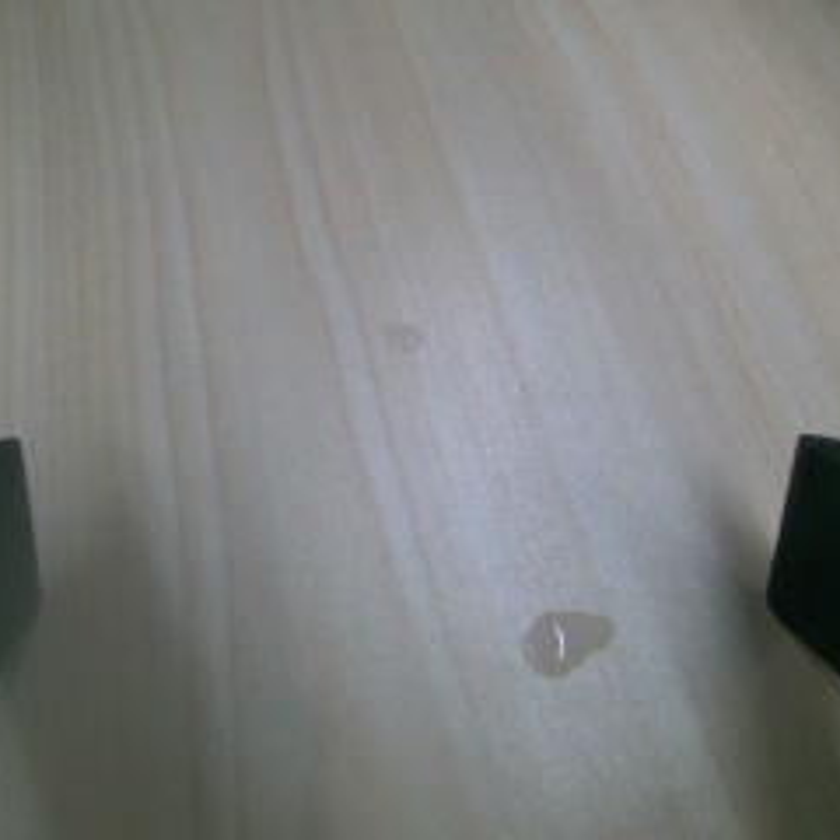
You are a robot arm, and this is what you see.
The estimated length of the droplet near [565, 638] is 1 cm.
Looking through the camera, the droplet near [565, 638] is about 9 cm away.
